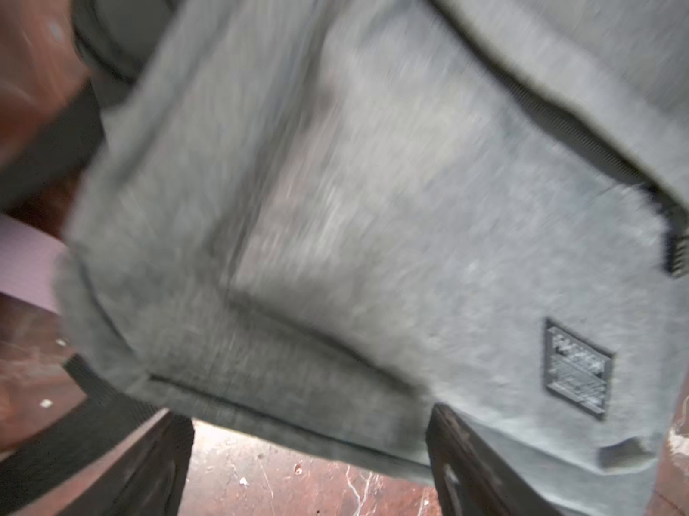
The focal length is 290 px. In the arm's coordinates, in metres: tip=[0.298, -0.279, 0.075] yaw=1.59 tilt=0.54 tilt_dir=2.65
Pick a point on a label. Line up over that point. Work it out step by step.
Label: at (576, 362)
Going straight down, the gripper lands at: (278, 359)
Gap right in the image: about 0.124 m
Gap up in the image: about 0.006 m
Image right, in the arm's axes = (cos(yaw), sin(yaw)) = (cos(1.59), sin(1.59)) = (-0.019, 1.000)
Image up, in the arm's axes = (-sin(yaw), cos(yaw)) = (-1.000, -0.019)
Move = gap right * image right + gap up * image up = 0.124 * (-0.019, 1.000) + 0.006 * (-1.000, -0.019) = (-0.008, 0.124) m
New position = tip + move = (0.298, -0.279) + (-0.008, 0.124) = (0.290, -0.155) m
Distance to move = sqrt((-0.008)^2 + 0.124^2) = 0.124 m
Lined up already (within 0.02 m)? 0.124 >= 0.02, so no
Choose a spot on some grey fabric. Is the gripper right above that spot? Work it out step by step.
Grey fabric: at (407, 280)
Going straight down, the gripper lands at: (278, 359)
Gap right in the image: about 0.039 m
Gap up in the image: about 0.042 m
Image right, in the arm's axes = (cos(yaw), sin(yaw)) = (cos(1.59), sin(1.59)) = (-0.019, 1.000)
Image up, in the arm's axes = (-sin(yaw), cos(yaw)) = (-1.000, -0.019)
Move = gap right * image right + gap up * image up = 0.039 * (-0.019, 1.000) + 0.042 * (-1.000, -0.019) = (-0.043, 0.038) m
New position = tip + move = (0.298, -0.279) + (-0.043, 0.038) = (0.255, -0.241) m
Distance to move = sqrt((-0.043)^2 + 0.038^2) = 0.057 m
Lined up (within 0.02 m)? 0.057 >= 0.02, so no
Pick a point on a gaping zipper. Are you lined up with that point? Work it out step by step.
Gaping zipper: at (553, 119)
Going straight down, the gripper lands at: (278, 359)
Gap right in the image: about 0.115 m
Gap up in the image: about 0.108 m
Image right, in the arm's axes = (cos(yaw), sin(yaw)) = (cos(1.59), sin(1.59)) = (-0.019, 1.000)
Image up, in the arm's axes = (-sin(yaw), cos(yaw)) = (-1.000, -0.019)
Move = gap right * image right + gap up * image up = 0.115 * (-0.019, 1.000) + 0.108 * (-1.000, -0.019) = (-0.110, 0.113) m
New position = tip + move = (0.298, -0.279) + (-0.110, 0.113) = (0.188, -0.166) m
Distance to move = sqrt((-0.110)^2 + 0.113^2) = 0.158 m
Lined up (within 0.02 m)? 0.158 >= 0.02, so no
